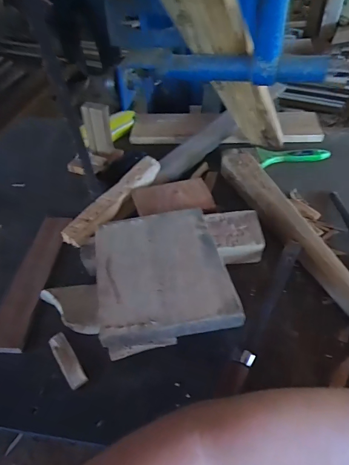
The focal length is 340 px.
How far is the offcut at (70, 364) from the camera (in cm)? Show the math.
Opposite edges: (54, 335), (80, 386)
Physical size ≈ 6.5 cm
Apparent size = √((80 − 54)² + (386 − 335)²) = 57 px
Depth = focal length × physical size ÷ apparent size = 340 × 6.5 ÷ 57 = 38.8 cm
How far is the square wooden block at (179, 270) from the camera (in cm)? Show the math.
Opposite edges: (99, 335), (243, 308)
Physical size ≈ 16.9 cm
Apparent size = √((243 − 99)² + (335 − 308)²) = 147 px
Depth = focal length × physical size ÷ apparent size = 340 × 16.9 ÷ 147 = 39.1 cm
